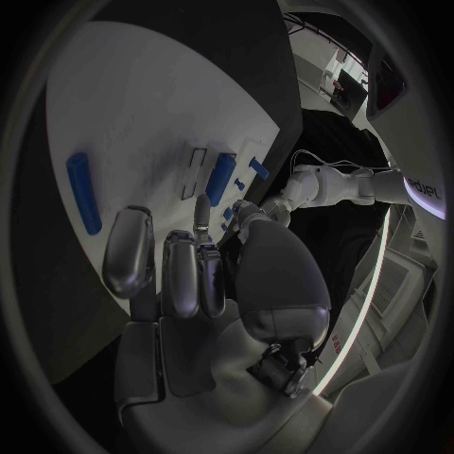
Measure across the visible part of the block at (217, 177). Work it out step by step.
Actual size ≈ 2.2 cm
Endpoints: (211, 175), (227, 182)
Size in the image = √((227 − 211)² + (182 − 175)²) = 17 px
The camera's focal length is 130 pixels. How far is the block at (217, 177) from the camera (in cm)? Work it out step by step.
Depth = focal length × actual size / size in the image = 130 × 2.2 / 17 = 16.8 cm
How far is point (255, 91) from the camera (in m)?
0.13
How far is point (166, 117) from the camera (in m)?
0.08
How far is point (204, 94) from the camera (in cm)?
9.1
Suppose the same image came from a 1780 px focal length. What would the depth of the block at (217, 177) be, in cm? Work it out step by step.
Depth = focal length × actual size / size in the image = 1780 × 2.2 / 17 = 230.4 cm
